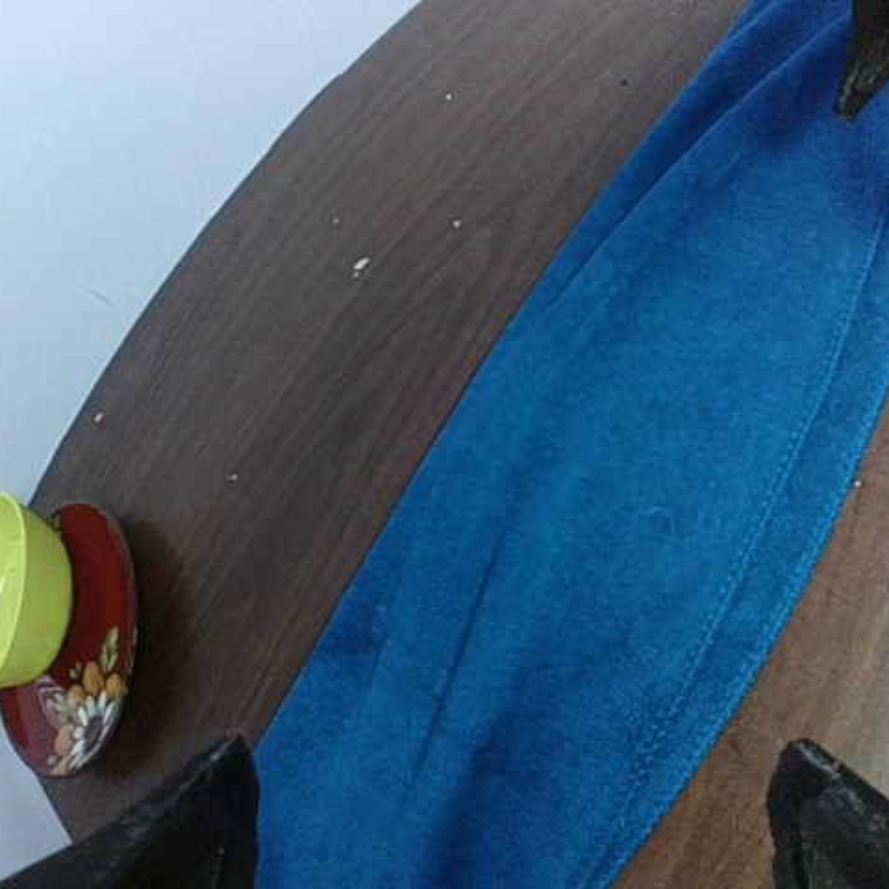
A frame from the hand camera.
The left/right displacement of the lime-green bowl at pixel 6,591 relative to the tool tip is 12.2 in to the left.
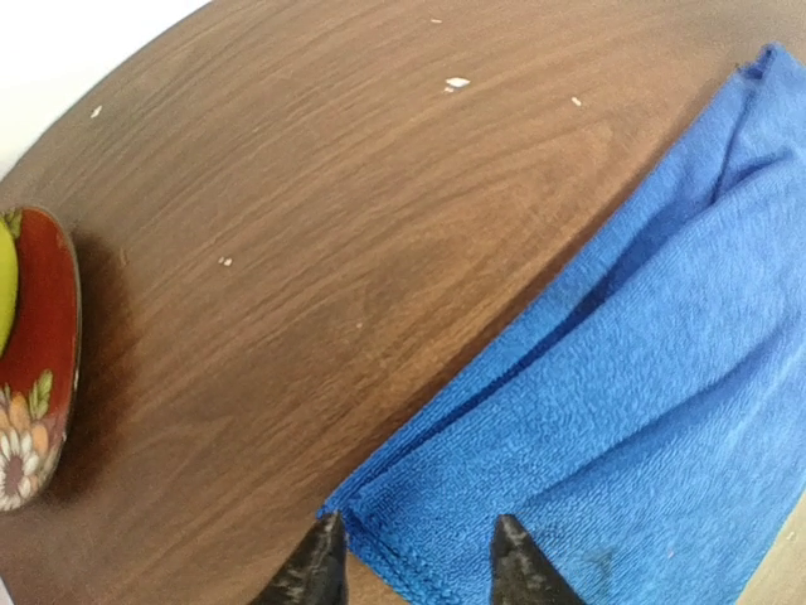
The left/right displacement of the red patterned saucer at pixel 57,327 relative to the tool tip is 6.5 in to the left.
